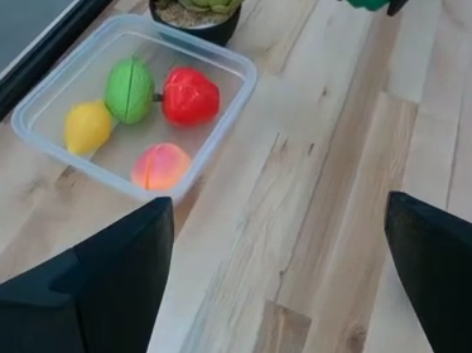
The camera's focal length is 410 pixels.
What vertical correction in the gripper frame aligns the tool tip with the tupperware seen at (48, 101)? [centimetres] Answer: For the arm to point straight at the tupperware seen at (48, 101), its up/down shift in the gripper's own frame is 3.6 cm down.
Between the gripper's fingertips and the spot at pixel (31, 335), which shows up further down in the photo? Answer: The spot at pixel (31, 335) is further down in the photo.
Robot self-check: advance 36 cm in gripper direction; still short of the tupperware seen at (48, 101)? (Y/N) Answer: N
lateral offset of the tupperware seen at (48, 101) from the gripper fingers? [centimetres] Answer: The horizontal offset in the image from the tool tip to the tupperware seen at (48, 101) is 18.4 cm left.
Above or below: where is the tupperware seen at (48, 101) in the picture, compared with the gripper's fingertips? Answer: The tupperware seen at (48, 101) appears above the gripper's fingertips in the picture.
